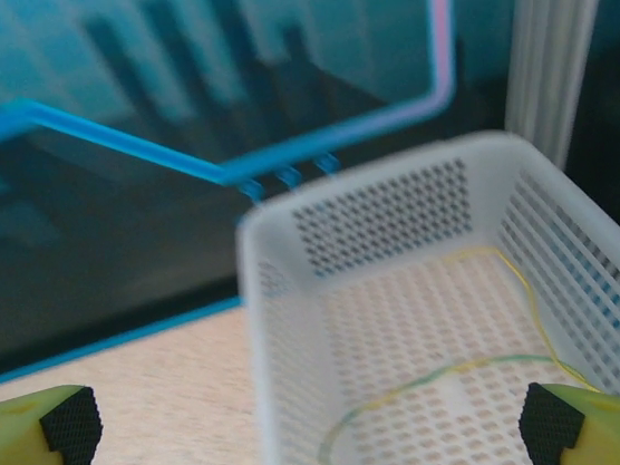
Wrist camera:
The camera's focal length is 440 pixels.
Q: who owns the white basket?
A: can't tell from the photo
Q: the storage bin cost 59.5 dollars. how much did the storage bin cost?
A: 59.5 dollars
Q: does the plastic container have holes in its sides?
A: yes, its sides are full of small holes.
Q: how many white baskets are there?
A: just one
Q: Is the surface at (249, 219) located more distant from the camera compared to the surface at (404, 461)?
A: Yes
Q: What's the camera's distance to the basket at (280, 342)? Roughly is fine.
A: Approximately 33 cm
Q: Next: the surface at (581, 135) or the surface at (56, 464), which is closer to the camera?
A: The surface at (56, 464)
